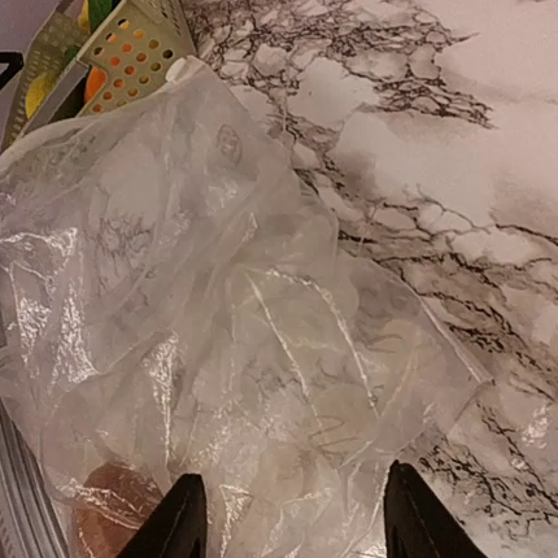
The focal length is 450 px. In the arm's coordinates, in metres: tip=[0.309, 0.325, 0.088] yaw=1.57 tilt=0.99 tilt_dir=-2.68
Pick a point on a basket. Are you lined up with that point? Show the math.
Basket: at (144, 35)
Spot straight below the gripper: (409, 466)
Gap right in the picture ~ -0.143 m
Gap up in the picture ~ 0.291 m
Picture right, in the arm's axes = (cos(yaw), sin(yaw)) = (cos(1.57), sin(1.57)) = (0.001, 1.000)
Picture up, in the arm's axes = (-sin(yaw), cos(yaw)) = (-1.000, 0.001)
Move = gap right * picture right + gap up * picture up = -0.143 * (0.001, 1.000) + 0.291 * (-1.000, 0.001) = (-0.291, -0.143) m
Target = tip + move = (0.309, 0.325) + (-0.291, -0.143) = (0.018, 0.182) m
Distance to move = sqrt((-0.291)**2 + (-0.143)**2) = 0.324 m
Lined up (within 0.02 m)? 0.324 >= 0.02, so no
